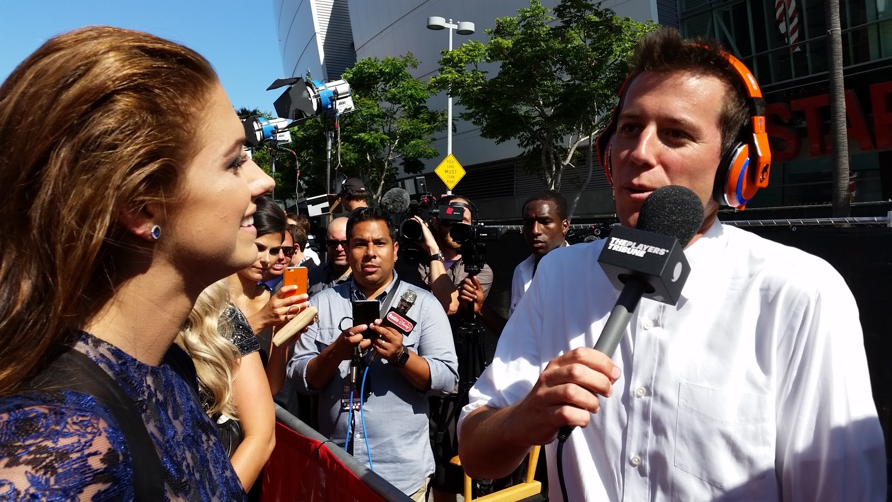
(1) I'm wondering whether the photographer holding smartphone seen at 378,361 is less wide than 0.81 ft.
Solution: no
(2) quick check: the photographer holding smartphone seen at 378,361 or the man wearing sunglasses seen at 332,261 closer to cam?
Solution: the photographer holding smartphone
